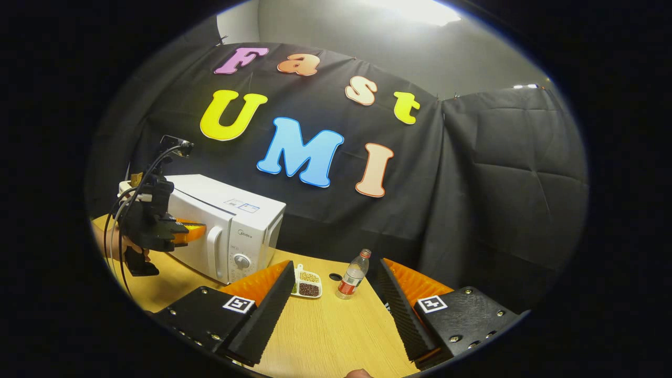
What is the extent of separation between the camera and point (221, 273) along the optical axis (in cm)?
30.4

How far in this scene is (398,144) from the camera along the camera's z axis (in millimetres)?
799

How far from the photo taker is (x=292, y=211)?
719 mm

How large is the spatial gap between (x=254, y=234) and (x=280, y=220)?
201 mm

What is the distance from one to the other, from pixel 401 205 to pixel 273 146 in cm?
69.1

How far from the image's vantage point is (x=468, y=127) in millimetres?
635

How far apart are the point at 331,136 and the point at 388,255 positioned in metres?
0.753

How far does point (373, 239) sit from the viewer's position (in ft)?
2.656

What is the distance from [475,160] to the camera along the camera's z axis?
1.925 feet

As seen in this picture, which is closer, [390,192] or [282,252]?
[282,252]

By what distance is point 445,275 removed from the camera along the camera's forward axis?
0.571 meters

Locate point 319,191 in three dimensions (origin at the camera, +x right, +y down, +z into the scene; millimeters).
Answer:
(-75, -8, 738)

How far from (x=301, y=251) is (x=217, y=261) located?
1.579 ft

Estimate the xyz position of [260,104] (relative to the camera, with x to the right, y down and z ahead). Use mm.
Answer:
(-361, -474, 625)

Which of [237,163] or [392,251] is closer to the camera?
[237,163]

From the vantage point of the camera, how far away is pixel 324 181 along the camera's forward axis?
0.740 metres

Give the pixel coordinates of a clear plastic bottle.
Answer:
(353, 275)
